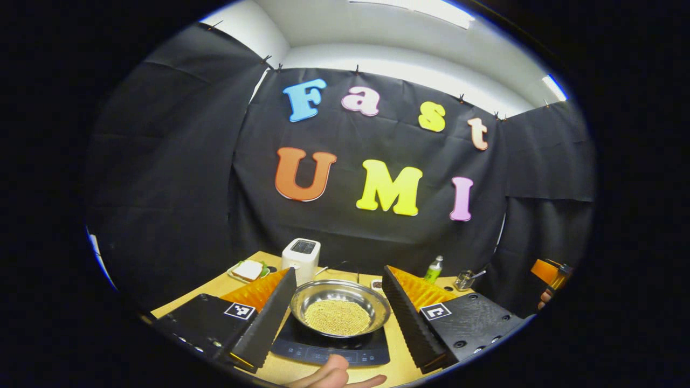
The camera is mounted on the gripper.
Prompt: Camera distance of the thin dark handle seen at 358,277?
a: 72.3 centimeters
b: 38.5 centimeters
c: 20.4 centimeters
Response: a

Prompt: Can you estimate how far the green bottle seen at 434,269 is from the thin dark handle seen at 358,277?
a: 34.6 centimeters
b: 19.2 centimeters
Response: a

Prompt: What's the z-distance of the white toaster seen at 302,256 from the camera?
a: 100.2 centimeters
b: 56.8 centimeters
Response: b

Prompt: Depth order question: does the sandwich seen at 248,269 come after the steel pot seen at 339,307 going away from the camera?
a: Yes
b: No
Response: a

Prompt: Which is the closer of the two, the surface at 238,304 or the green bottle seen at 434,269?
a: the surface at 238,304
b: the green bottle seen at 434,269
Response: a

